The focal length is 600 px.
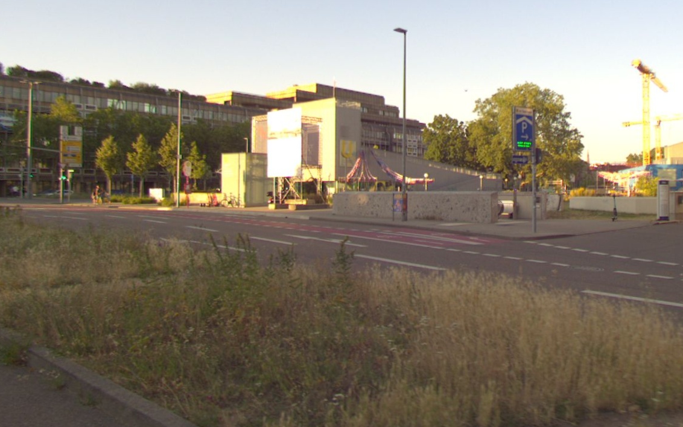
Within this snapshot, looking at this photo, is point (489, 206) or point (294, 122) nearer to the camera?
point (489, 206)

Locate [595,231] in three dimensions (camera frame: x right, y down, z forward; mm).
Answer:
(9607, 669, 21770)

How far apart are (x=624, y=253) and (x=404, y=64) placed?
15349 millimetres

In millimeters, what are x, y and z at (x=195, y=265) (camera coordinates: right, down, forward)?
(-2257, 788, 10092)

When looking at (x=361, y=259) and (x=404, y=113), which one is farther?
(x=404, y=113)

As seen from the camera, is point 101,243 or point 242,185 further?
point 242,185

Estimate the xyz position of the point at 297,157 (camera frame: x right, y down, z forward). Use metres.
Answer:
(-2.87, -3.78, 42.38)

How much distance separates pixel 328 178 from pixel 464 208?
44835 millimetres

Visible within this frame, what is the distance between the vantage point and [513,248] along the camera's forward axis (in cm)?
1608

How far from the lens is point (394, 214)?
3257 centimetres

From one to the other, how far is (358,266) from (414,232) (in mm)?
10545

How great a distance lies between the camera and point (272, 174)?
44.7m

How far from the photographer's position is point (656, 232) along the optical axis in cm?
2085

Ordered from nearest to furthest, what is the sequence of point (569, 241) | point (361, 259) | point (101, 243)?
point (101, 243), point (361, 259), point (569, 241)

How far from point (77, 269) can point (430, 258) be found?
6.84 metres

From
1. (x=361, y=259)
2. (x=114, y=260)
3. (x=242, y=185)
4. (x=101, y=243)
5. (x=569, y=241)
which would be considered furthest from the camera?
(x=242, y=185)

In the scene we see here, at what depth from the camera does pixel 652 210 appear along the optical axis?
110ft

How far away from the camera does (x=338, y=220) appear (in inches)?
1190

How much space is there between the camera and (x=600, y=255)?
569 inches

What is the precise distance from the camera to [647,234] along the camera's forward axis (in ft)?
66.8

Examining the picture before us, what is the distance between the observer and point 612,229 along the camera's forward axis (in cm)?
2247

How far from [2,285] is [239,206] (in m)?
40.5

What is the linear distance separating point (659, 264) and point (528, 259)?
2.91 metres
